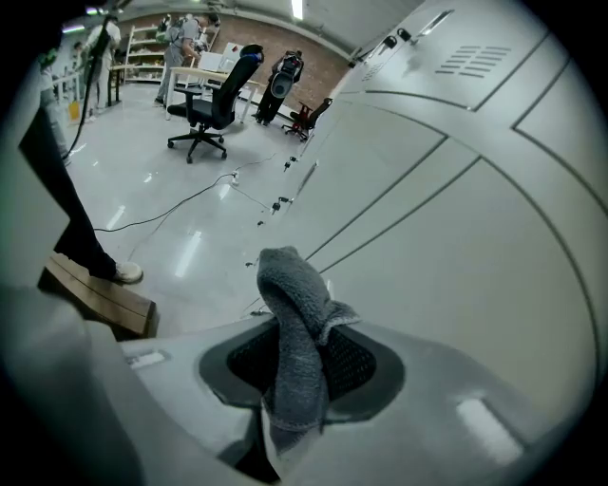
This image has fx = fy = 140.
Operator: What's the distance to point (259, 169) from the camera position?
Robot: 1.467 m.
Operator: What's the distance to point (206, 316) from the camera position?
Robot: 0.609 m.
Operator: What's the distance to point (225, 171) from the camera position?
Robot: 1.201 m.
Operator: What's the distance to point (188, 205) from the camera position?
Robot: 0.856 m.
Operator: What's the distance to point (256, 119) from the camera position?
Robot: 2.257 m.
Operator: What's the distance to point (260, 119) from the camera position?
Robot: 2.185 m.
